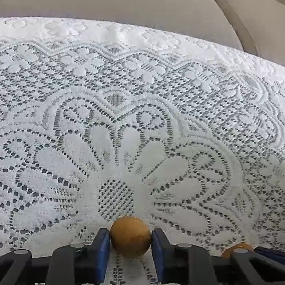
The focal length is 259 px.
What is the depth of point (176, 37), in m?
0.351
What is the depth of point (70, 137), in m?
0.214
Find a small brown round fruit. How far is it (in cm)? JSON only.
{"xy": [130, 236], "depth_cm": 14.9}
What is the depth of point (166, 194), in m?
0.203
